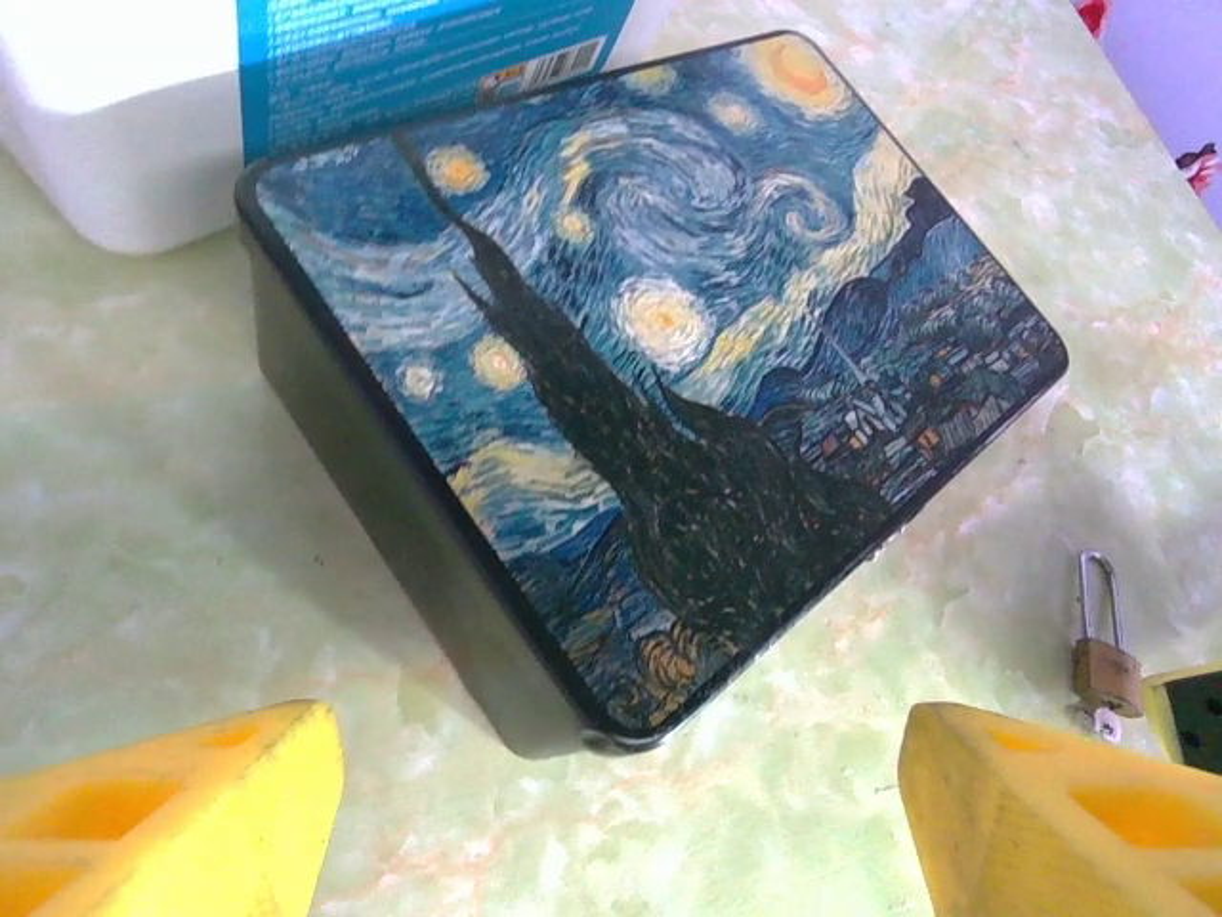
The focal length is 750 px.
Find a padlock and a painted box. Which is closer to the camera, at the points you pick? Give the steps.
Padlock: at (1104, 669), depth: about 33.0 cm
Painted box: at (634, 344), depth: about 21.3 cm
Compare the depths: 21.3 < 33.0
Closer: painted box
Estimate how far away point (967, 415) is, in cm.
25.2
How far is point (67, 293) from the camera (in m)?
0.245
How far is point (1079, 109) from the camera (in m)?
0.565
